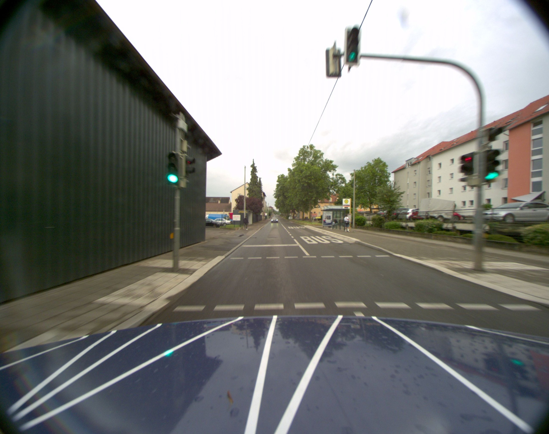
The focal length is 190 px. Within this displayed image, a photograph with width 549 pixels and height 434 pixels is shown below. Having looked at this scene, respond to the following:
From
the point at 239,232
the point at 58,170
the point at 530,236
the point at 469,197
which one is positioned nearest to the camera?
the point at 58,170

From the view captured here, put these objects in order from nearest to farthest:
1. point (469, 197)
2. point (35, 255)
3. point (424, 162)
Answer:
point (35, 255)
point (469, 197)
point (424, 162)

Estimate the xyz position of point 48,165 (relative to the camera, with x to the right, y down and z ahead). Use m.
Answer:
(-4.29, -1.02, 3.64)

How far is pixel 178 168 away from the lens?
213 inches

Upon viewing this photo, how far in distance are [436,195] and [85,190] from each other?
50735mm

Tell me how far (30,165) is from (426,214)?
70.8 feet

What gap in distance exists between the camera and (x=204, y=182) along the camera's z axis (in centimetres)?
1149

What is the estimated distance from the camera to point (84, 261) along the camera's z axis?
171 inches

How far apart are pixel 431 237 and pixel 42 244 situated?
19.1m

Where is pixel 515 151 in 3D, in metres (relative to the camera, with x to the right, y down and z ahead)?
(30.87, -8.73, 24.82)

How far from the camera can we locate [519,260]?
7753 millimetres

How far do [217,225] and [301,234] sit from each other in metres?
16.9

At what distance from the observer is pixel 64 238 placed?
3909mm

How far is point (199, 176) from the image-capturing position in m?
10.6

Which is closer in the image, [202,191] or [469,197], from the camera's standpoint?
[202,191]

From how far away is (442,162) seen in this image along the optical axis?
3772 centimetres

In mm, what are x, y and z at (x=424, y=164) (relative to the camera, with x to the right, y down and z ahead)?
(32583, -11872, 42182)

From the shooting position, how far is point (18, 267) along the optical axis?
324 centimetres

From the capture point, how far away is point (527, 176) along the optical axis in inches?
938

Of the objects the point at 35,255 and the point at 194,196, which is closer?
the point at 35,255

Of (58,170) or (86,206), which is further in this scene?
(86,206)

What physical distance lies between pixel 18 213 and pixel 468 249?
16.3 m

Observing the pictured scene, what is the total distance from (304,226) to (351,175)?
3614 centimetres
